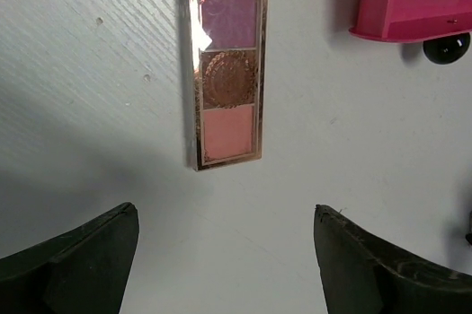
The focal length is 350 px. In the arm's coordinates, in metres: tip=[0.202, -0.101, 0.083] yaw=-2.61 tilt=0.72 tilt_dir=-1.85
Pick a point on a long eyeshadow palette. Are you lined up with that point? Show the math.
Long eyeshadow palette: pixel (227, 6)
Spot straight below the gripper: (162, 158)
Gap right in the image: about 0.039 m
Gap up in the image: about 0.082 m
Image right, in the arm's axes = (cos(yaw), sin(yaw)) = (cos(-2.61), sin(-2.61)) = (-0.862, -0.507)
Image up, in the arm's axes = (-sin(yaw), cos(yaw)) = (0.507, -0.862)
Move = gap right * image right + gap up * image up = 0.039 * (-0.862, -0.507) + 0.082 * (0.507, -0.862) = (0.008, -0.090) m
Target = tip + move = (0.202, -0.101) + (0.008, -0.090) = (0.210, -0.191) m
Distance to move = sqrt(0.008^2 + (-0.090)^2) = 0.090 m
Lined up (within 0.02 m)? 0.090 >= 0.02, so no
